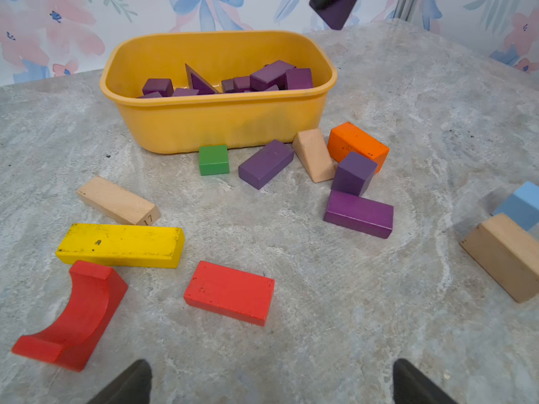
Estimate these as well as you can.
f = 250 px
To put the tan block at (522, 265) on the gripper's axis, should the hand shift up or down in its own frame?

In the tool frame, pointing straight at the tan block at (522, 265) requires the gripper to move down.

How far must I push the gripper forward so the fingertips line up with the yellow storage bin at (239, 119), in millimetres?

Approximately 215 millimetres.

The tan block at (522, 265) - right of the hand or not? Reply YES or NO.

YES.

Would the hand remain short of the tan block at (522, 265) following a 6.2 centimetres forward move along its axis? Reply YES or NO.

YES.

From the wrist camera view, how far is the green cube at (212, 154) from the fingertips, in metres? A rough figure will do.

The gap is 0.22 metres.

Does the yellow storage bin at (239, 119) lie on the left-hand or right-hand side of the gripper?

For the yellow storage bin at (239, 119), it's left.

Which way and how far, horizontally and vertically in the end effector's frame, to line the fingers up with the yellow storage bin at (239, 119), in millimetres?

Move the gripper 35 millimetres to the left and 63 millimetres up.

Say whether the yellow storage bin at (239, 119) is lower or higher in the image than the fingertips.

The yellow storage bin at (239, 119) is higher in the image.

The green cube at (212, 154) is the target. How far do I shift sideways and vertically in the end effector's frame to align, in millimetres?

The sideways and vertical offset from the gripper's axis to the green cube at (212, 154) is 65 millimetres to the left and 32 millimetres up.

